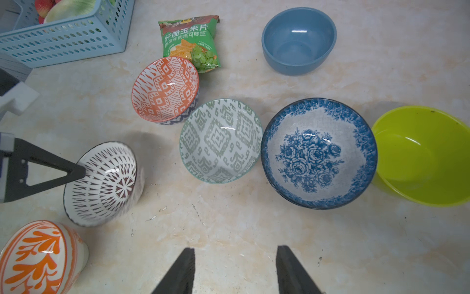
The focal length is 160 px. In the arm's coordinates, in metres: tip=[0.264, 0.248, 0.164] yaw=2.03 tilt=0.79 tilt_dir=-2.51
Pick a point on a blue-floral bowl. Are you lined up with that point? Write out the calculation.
Blue-floral bowl: pixel (319, 152)
Where the gripper would land if it went straight down: (251, 226)
Offset right in the image ≈ 0.094 m
Offset up in the image ≈ 0.088 m
Image right, in the arm's axes = (cos(yaw), sin(yaw)) = (cos(2.03), sin(2.03)) = (-0.443, 0.896)
Image up, in the arm's axes = (-sin(yaw), cos(yaw)) = (-0.896, -0.443)
Move = offset right × image right + offset up × image up = 0.094 × (-0.443, 0.896) + 0.088 × (-0.896, -0.443) = (-0.120, 0.045) m
Goal = tip + move = (0.264, 0.248) + (-0.120, 0.045) = (0.144, 0.293) m
Length of the move = √((-0.120)² + 0.045²) = 0.128 m
Lined up (within 0.02 m)? 0.128 ≥ 0.02, so no
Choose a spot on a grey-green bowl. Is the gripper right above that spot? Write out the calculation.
Grey-green bowl: pixel (221, 141)
Where the gripper would land if it went straight down: (251, 226)
Offset right in the image ≈ -0.044 m
Offset up in the image ≈ 0.117 m
Image right, in the arm's axes = (cos(yaw), sin(yaw)) = (cos(2.03), sin(2.03)) = (-0.443, 0.896)
Image up, in the arm's axes = (-sin(yaw), cos(yaw)) = (-0.896, -0.443)
Move = offset right × image right + offset up × image up = -0.044 × (-0.443, 0.896) + 0.117 × (-0.896, -0.443) = (-0.085, -0.091) m
Goal = tip + move = (0.264, 0.248) + (-0.085, -0.091) = (0.179, 0.157) m
Length of the move = √((-0.085)² + (-0.091)²) = 0.125 m
Lined up (within 0.02 m)? 0.125 ≥ 0.02, so no
